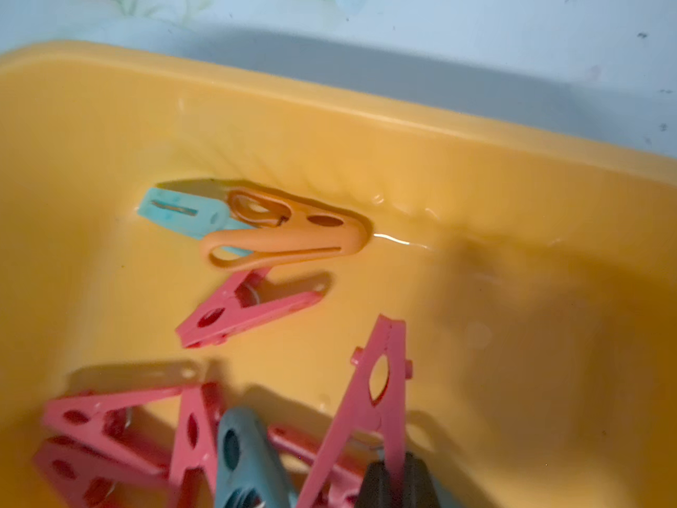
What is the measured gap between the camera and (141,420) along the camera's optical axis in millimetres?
156

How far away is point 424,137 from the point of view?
0.09 metres

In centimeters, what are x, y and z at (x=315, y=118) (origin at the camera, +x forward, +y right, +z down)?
(9.7, -0.5, -3.3)

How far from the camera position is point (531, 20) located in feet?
0.51

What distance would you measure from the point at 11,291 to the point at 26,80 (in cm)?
7.1

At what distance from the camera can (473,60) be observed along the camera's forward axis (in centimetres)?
15.8

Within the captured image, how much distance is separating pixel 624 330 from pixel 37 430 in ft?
0.76

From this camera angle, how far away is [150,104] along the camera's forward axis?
12.1 centimetres

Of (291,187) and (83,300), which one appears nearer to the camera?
(291,187)

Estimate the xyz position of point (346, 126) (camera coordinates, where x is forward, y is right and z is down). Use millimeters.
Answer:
(95, 3, -31)

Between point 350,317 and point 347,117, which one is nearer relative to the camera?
point 347,117

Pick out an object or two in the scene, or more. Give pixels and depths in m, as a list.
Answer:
- red clothespin [366,414]: 0.097 m
- orange clothespin [295,241]: 0.133 m
- storage box [44,165]: 0.141 m

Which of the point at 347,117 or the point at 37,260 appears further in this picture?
the point at 37,260

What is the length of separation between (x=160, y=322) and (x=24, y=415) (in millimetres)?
56

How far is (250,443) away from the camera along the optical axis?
0.418 ft

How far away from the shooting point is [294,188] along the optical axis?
0.14m

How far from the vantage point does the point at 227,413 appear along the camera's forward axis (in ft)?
0.46

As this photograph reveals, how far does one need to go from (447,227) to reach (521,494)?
0.10 metres
